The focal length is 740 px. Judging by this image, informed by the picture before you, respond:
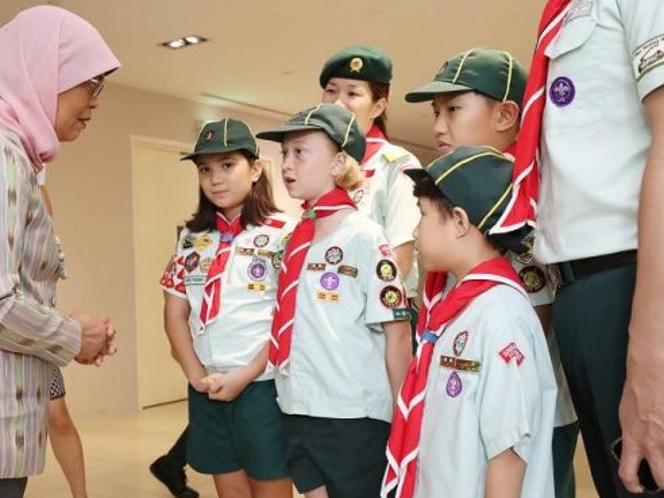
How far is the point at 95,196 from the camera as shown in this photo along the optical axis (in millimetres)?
6003

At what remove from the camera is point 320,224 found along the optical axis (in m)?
1.94

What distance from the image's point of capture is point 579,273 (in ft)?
3.50

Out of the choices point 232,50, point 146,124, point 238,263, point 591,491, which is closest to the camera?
point 238,263

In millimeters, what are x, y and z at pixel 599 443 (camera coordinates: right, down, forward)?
(404, 294, 1126)

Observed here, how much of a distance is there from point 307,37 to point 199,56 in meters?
0.91

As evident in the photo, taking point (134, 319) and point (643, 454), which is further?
point (134, 319)

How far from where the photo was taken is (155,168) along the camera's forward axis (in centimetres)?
667

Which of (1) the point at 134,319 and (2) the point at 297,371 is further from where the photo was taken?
(1) the point at 134,319

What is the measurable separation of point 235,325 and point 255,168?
529mm

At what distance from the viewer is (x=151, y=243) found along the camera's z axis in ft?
21.7

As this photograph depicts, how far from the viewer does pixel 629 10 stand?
97 centimetres

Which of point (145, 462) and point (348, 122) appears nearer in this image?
point (348, 122)

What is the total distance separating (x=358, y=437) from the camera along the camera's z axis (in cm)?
177

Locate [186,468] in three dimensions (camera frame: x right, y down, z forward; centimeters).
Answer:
(-81, 123, 408)

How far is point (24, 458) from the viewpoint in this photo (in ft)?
4.23

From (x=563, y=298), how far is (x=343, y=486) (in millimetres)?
885

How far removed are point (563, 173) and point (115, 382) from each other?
562 centimetres

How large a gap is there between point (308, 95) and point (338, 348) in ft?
18.8

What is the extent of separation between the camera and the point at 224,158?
7.40 feet

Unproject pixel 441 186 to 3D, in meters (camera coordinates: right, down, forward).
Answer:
(0.22, -0.12, 1.47)

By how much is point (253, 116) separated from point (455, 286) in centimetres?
665

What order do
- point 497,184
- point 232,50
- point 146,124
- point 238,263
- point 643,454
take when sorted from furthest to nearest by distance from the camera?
point 146,124
point 232,50
point 238,263
point 497,184
point 643,454
